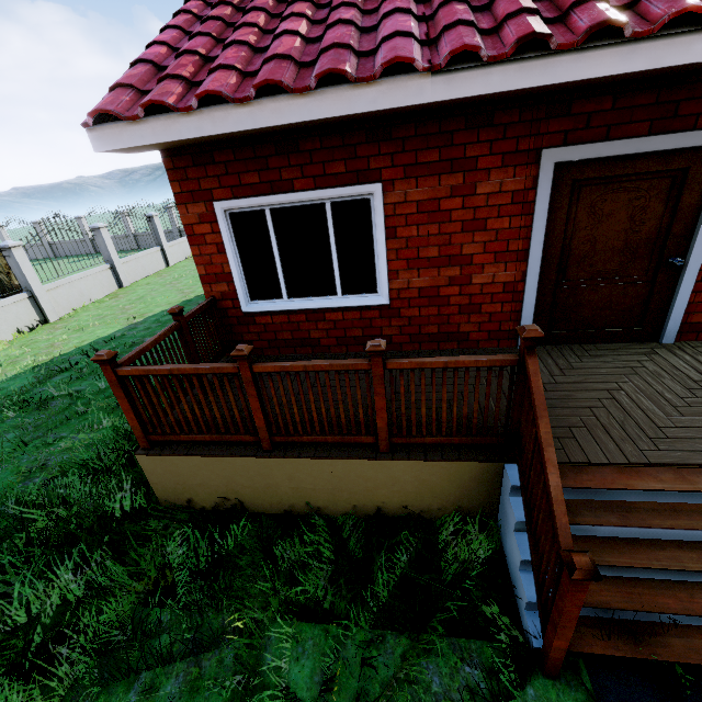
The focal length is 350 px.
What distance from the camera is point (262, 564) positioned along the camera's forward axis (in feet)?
10.5

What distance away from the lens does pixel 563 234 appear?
3.89m

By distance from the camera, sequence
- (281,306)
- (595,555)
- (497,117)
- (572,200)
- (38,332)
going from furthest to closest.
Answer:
(38,332) → (281,306) → (572,200) → (497,117) → (595,555)

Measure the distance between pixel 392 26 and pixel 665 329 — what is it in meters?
4.41

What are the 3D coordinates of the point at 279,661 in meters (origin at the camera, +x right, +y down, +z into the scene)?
(-0.50, 2.17, 2.45)

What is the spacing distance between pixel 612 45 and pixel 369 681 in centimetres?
490

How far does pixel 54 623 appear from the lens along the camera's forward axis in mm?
2963

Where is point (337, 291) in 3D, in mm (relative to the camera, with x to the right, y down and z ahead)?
(-177, -773, 4539)

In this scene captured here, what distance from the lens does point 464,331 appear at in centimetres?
455

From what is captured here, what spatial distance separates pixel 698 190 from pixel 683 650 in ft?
13.2

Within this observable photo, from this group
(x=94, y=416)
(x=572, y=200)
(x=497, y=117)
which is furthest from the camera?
(x=94, y=416)

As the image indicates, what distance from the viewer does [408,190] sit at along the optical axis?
3.87m

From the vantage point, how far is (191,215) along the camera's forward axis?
432 centimetres

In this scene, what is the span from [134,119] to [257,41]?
157 cm

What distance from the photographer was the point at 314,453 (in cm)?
324

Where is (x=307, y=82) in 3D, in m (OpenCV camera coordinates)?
(-0.37, -2.31, 3.02)

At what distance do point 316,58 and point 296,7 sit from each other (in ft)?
4.17

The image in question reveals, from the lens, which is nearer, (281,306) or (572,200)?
(572,200)

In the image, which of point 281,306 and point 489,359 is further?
point 281,306

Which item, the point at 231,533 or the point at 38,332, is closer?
the point at 231,533

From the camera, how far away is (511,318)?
14.4 feet

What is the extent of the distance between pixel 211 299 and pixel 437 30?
3.77 m

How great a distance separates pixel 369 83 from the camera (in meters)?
2.96
